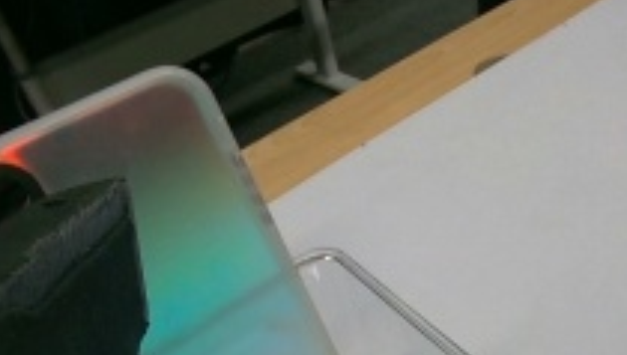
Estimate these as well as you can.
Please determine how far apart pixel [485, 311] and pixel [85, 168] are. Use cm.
17.4 cm
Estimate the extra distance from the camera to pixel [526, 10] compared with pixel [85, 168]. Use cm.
38.7 cm
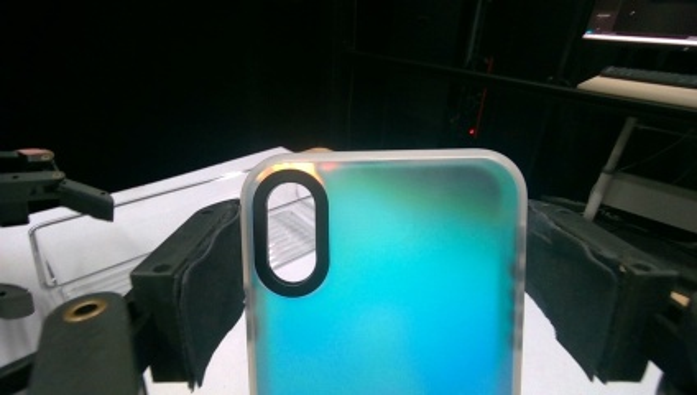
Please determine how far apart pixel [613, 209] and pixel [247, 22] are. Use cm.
181.7 cm
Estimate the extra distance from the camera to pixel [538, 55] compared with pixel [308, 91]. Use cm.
30.4 cm
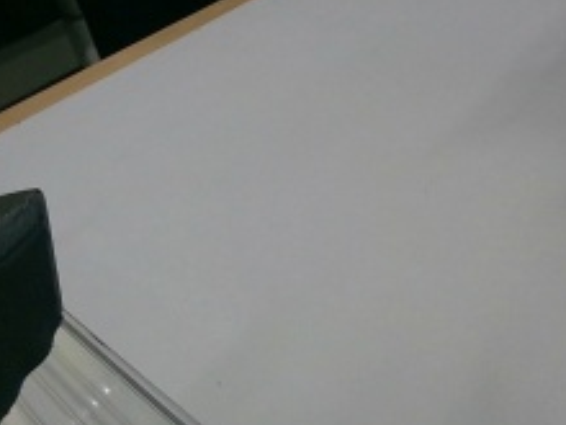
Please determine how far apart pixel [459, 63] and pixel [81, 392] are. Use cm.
31.8 cm
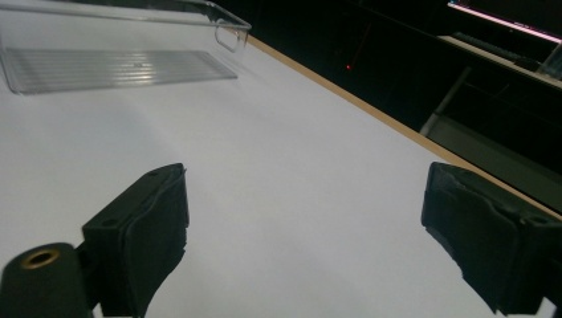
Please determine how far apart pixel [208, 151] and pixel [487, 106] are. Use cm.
169.0 cm
